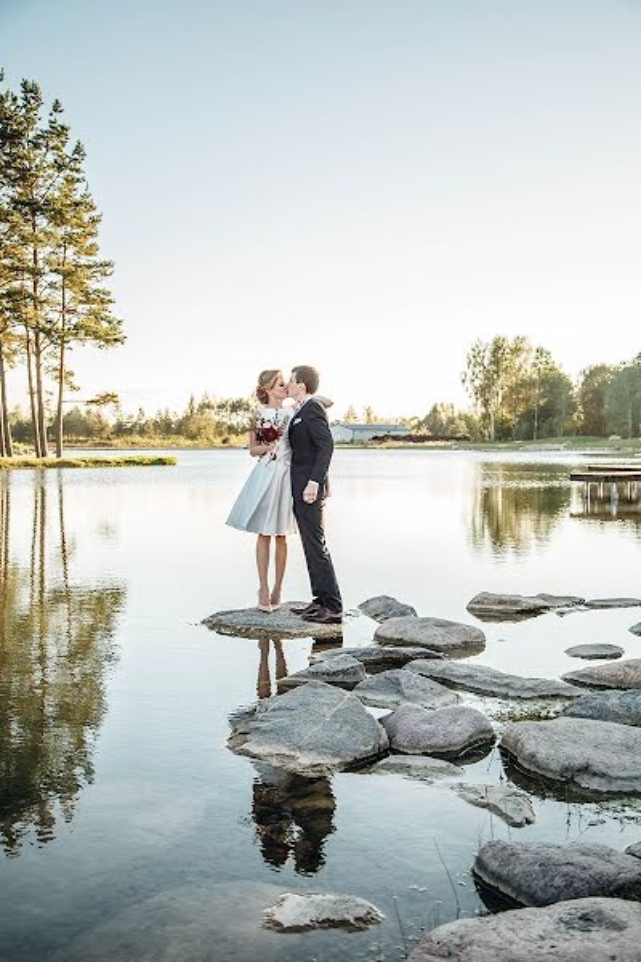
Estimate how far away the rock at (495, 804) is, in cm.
442.6
